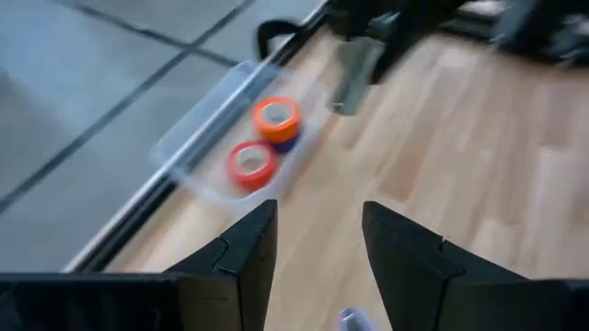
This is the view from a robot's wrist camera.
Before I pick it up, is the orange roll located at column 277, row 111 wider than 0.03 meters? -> Yep
